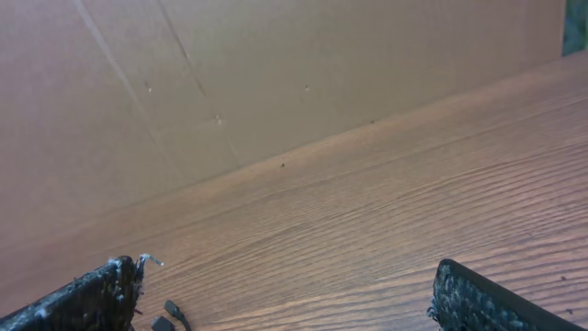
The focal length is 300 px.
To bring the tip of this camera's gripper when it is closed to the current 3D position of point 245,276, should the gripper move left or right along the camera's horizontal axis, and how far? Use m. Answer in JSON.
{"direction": "left", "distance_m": 0.055}

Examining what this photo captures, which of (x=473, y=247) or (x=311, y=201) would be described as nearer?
(x=473, y=247)

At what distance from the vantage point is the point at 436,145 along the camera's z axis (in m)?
0.449

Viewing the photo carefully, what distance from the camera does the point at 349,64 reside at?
559 millimetres

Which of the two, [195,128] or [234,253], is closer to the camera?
[234,253]

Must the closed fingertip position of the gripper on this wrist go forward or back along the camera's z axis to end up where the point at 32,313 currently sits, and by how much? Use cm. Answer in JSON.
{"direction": "back", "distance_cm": 3.5}

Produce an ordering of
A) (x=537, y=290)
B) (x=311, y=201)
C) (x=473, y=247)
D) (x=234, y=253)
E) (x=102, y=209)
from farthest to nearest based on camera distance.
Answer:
(x=102, y=209), (x=311, y=201), (x=234, y=253), (x=473, y=247), (x=537, y=290)

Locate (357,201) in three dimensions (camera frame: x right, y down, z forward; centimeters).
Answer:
(8.9, 5.1, 40.2)

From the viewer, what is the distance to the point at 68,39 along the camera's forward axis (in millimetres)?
546

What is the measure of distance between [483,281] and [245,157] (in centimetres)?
59.1

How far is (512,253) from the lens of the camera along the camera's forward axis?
26.1cm

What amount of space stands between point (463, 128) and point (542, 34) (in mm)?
262

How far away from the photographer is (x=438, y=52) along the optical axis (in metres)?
0.547

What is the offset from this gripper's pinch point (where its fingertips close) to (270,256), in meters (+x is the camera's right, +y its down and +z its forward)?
(-0.026, 0.081, 0.279)

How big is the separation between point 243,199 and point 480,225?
35.6cm

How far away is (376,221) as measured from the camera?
1.176ft

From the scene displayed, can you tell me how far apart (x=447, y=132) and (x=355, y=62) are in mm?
210

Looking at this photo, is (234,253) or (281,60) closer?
(234,253)

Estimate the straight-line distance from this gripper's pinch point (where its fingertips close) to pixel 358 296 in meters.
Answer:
0.216

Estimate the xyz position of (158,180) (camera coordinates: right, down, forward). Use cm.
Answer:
(-30.1, 3.8, 67.2)

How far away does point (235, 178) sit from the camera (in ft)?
2.022

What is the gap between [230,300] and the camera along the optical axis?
1.099 ft

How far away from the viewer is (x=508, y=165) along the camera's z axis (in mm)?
355

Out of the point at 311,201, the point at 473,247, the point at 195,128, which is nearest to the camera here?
the point at 473,247

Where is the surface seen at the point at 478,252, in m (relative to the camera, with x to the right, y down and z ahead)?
(0.173, 0.082, 0.273)

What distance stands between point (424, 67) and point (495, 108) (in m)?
0.148

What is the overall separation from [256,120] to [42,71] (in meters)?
0.422
